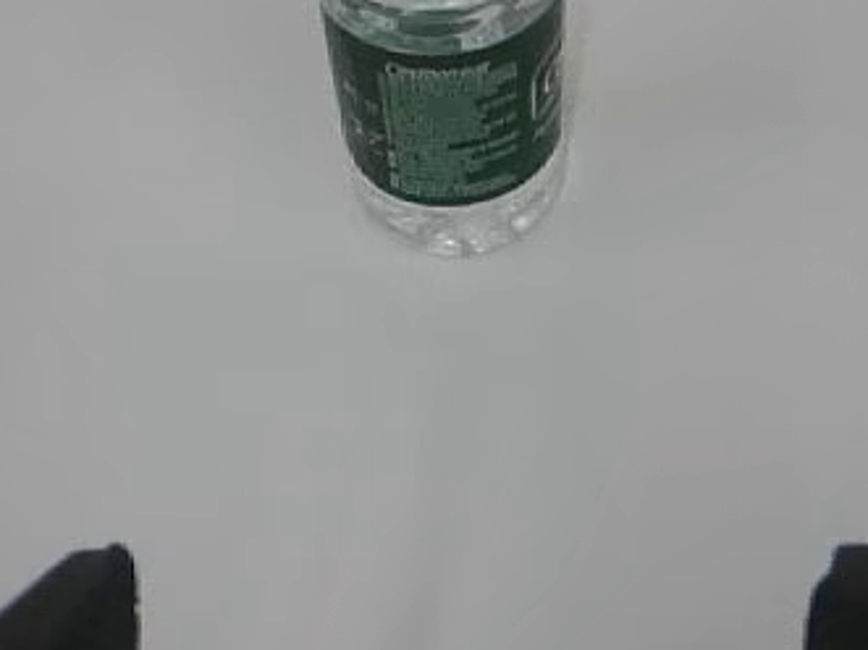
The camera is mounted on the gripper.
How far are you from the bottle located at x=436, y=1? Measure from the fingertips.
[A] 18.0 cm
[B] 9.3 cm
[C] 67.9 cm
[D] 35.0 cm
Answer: [A] 18.0 cm
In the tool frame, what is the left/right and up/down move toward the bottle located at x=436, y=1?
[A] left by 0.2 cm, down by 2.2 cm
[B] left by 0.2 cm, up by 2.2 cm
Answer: [B] left by 0.2 cm, up by 2.2 cm
